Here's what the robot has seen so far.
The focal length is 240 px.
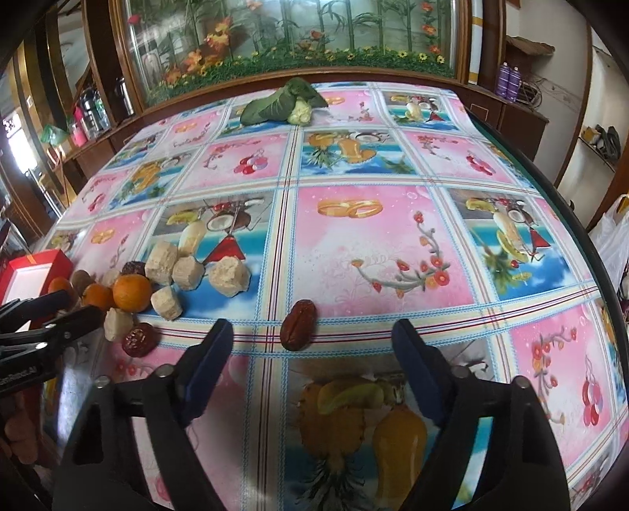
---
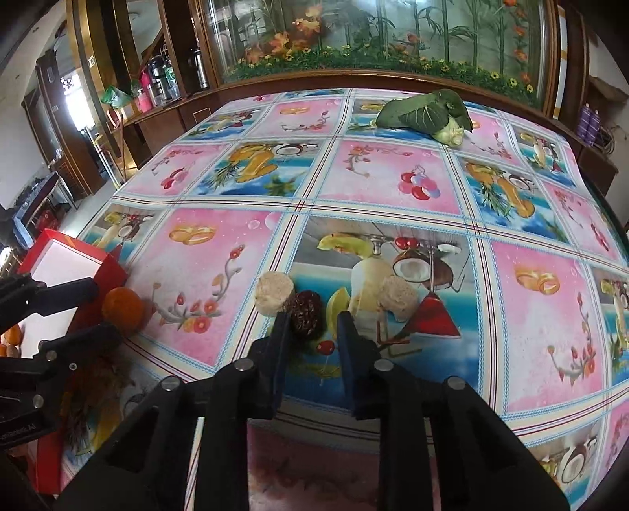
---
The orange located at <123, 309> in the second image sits 0.119 m from the camera.
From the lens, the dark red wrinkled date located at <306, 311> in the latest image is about 0.123 m away.
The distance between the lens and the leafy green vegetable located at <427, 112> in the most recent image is 0.242 m.
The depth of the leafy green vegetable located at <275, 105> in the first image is 0.313 m.
